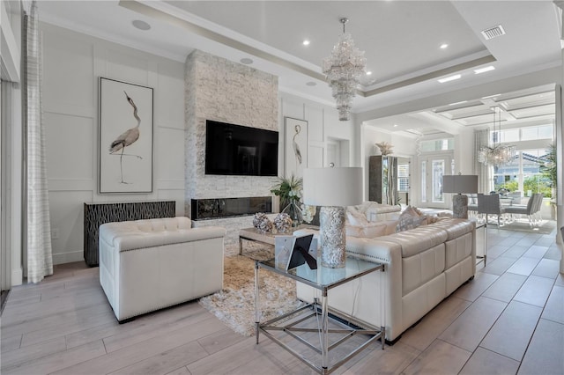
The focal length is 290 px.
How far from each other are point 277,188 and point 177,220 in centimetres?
303

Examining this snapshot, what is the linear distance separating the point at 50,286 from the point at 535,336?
14.5ft

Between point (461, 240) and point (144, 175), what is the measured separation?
4.36m

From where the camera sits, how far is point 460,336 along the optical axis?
2.07m

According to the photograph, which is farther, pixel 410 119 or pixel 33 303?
pixel 410 119

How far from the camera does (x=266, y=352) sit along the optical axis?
6.17 ft

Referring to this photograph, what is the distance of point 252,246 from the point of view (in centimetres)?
491

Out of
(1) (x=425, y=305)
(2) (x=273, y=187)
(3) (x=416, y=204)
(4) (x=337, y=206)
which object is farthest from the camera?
(3) (x=416, y=204)

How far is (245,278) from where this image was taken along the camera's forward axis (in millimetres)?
3275

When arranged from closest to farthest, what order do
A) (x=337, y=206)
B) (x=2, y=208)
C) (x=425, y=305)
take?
(x=337, y=206), (x=425, y=305), (x=2, y=208)

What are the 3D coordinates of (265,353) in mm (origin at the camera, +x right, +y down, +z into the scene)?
(-107, 1087, 1869)

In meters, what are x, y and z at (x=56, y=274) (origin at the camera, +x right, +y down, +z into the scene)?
(-2.71, 1.04, 3.44)

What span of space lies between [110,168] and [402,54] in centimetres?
527

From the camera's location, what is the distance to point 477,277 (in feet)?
11.1

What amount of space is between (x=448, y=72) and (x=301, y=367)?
5.97 metres

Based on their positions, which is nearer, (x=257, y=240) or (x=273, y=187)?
(x=257, y=240)

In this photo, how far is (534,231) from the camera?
647 cm

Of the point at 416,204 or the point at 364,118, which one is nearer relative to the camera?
the point at 364,118

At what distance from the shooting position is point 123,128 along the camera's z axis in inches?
170

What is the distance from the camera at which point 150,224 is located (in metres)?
3.09

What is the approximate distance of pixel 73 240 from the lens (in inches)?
157

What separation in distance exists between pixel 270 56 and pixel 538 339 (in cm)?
505

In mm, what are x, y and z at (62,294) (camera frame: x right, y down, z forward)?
(-2178, 1060, 2830)
